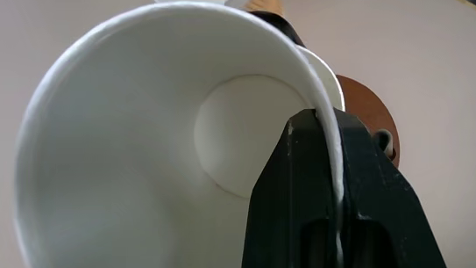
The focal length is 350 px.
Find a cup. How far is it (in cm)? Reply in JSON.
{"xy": [195, 103], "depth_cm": 13.6}
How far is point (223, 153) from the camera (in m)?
0.14
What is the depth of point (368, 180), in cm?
6.2
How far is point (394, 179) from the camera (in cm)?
6.2
